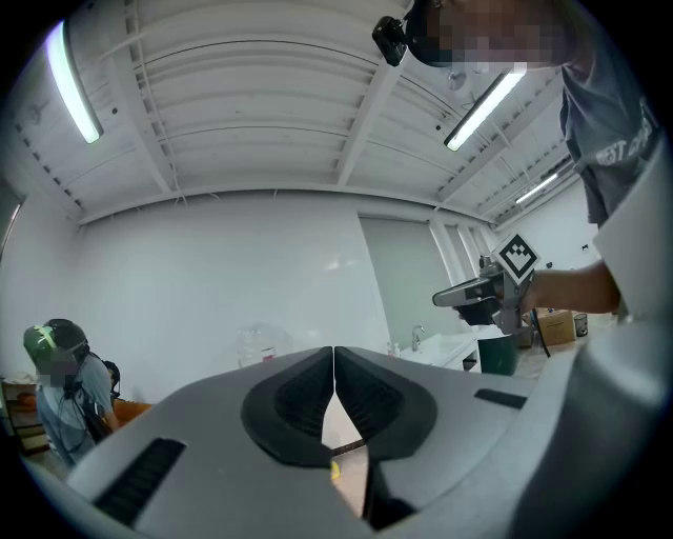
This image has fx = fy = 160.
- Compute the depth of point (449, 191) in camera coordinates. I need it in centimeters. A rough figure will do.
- Around 212 cm.
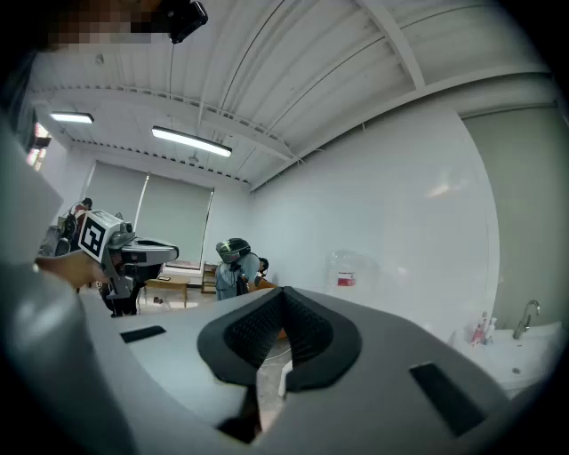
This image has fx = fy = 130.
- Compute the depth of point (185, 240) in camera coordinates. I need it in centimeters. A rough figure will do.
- Around 289 cm.
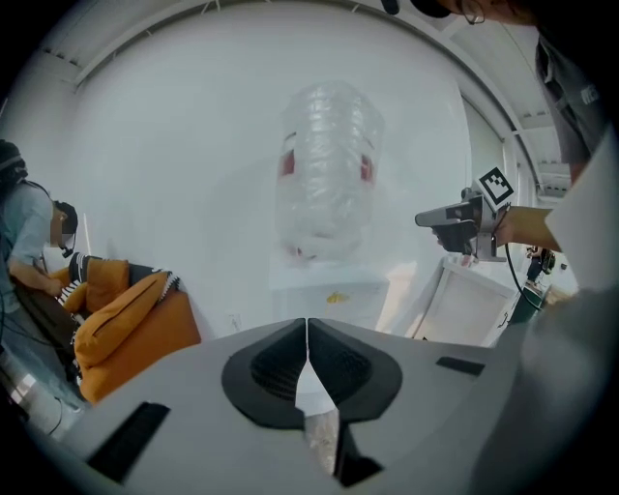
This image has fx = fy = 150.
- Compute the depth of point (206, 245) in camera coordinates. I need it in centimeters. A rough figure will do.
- Around 64 cm.
